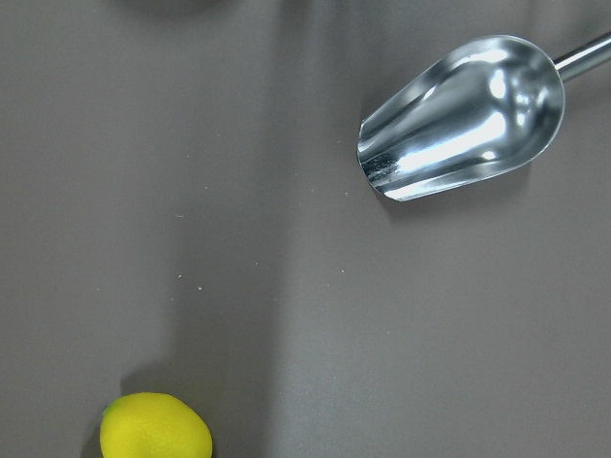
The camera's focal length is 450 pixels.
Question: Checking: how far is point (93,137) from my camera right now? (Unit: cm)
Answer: Around 37.3 centimetres

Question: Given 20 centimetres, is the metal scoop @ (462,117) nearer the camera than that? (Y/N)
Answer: N

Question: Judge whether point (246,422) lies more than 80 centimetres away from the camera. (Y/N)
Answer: N

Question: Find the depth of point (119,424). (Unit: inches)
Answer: Around 12.6 inches

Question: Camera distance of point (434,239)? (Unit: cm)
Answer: Around 35.7 centimetres

